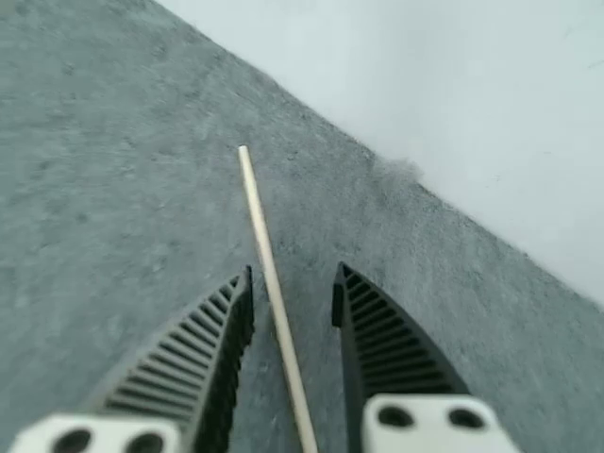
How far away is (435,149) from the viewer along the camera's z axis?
27.7cm

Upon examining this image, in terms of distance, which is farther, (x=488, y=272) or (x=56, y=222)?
(x=488, y=272)

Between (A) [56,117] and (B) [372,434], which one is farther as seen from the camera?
(A) [56,117]

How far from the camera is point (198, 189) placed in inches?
9.15

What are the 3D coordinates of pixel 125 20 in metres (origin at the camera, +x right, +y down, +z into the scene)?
(-0.102, -0.120, 0.249)

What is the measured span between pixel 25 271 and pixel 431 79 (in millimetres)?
224

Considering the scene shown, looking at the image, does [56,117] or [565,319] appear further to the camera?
[565,319]

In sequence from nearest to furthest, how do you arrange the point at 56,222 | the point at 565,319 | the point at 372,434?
the point at 372,434, the point at 56,222, the point at 565,319

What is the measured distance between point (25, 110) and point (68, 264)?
3.22 inches

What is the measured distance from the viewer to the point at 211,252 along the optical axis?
0.734ft

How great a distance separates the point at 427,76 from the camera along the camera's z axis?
0.780 feet

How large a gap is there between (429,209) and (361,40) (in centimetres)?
12.3

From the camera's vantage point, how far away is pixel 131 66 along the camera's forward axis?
0.241 meters

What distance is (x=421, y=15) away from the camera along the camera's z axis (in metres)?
0.212

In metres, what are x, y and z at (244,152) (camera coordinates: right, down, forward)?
(-0.033, -0.044, 0.251)

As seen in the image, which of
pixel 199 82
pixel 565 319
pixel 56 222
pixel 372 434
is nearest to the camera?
pixel 372 434

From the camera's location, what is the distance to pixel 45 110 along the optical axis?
215 millimetres

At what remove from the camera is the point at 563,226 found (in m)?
0.285

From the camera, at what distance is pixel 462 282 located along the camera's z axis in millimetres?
288

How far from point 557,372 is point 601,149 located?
0.156 meters

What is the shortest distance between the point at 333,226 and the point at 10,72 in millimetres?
188

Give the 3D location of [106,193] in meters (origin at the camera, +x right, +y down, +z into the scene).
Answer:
(-0.097, -0.017, 0.213)

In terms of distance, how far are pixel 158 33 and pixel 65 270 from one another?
14.9cm
